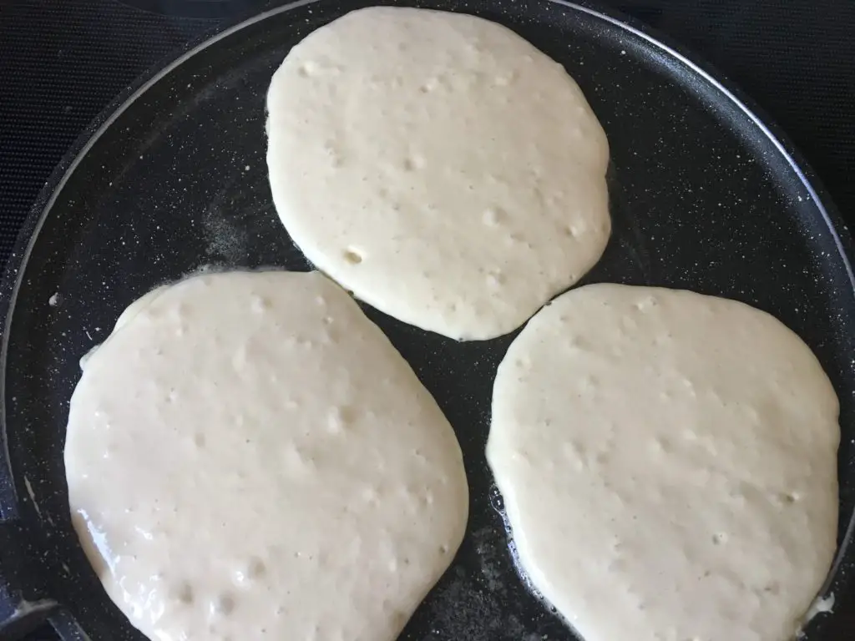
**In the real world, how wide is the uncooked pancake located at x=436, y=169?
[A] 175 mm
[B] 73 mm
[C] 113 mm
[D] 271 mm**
C

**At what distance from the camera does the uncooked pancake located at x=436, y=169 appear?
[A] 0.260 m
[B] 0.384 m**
B

